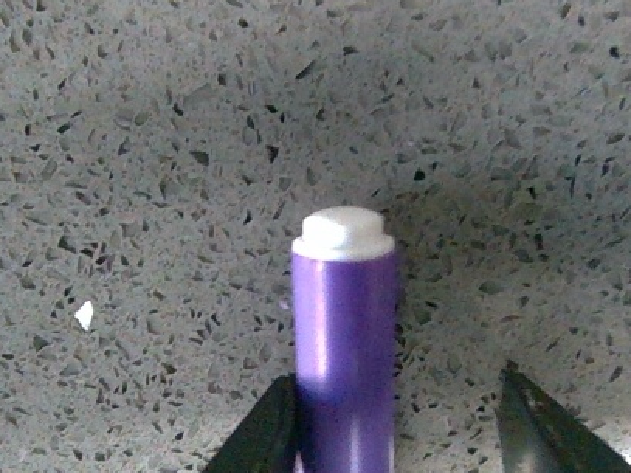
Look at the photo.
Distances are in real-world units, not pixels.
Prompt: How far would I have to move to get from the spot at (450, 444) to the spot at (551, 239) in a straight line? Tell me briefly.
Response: Best guess: 0.039m.

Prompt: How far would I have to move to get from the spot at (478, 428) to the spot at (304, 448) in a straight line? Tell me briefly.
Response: Best guess: 0.031m.

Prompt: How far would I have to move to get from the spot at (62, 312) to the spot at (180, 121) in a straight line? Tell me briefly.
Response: Best guess: 0.039m.

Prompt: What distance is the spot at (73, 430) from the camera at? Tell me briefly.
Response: 0.111m.

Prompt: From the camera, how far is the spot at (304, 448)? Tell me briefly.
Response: 0.096m from the camera.

